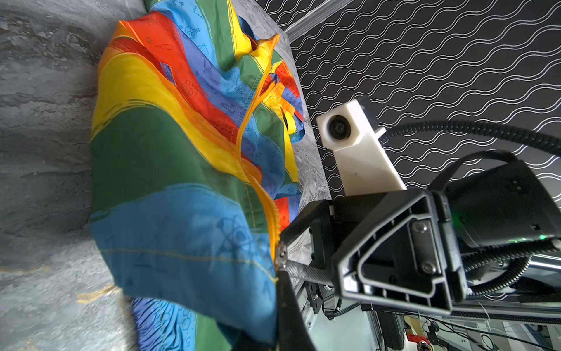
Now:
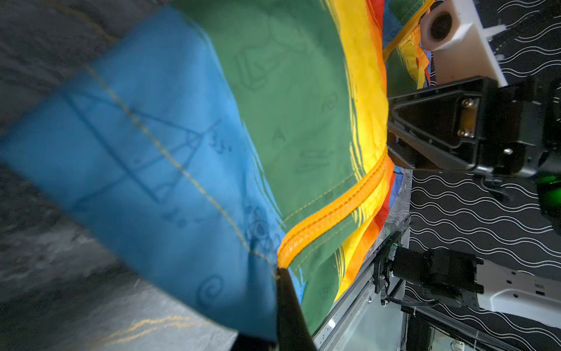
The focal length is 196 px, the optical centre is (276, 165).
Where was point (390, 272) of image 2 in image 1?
[323, 287]
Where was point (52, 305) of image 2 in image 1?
out of view
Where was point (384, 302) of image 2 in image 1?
[331, 317]
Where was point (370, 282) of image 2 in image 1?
[306, 307]
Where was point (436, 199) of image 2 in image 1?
hidden
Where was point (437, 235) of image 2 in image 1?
hidden
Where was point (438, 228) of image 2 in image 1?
hidden
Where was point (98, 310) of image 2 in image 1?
out of view
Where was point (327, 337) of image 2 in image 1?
out of view
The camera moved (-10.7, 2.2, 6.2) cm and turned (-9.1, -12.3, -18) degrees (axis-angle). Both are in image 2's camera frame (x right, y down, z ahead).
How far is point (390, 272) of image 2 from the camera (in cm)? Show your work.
In image 1: (323, 287)
Lens distortion: small, but non-square pixels can throw off triangulation
Estimated depth: about 42.4 cm
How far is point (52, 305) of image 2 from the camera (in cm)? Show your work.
In image 1: out of view, so can't triangulate
Estimated depth: about 7.3 cm
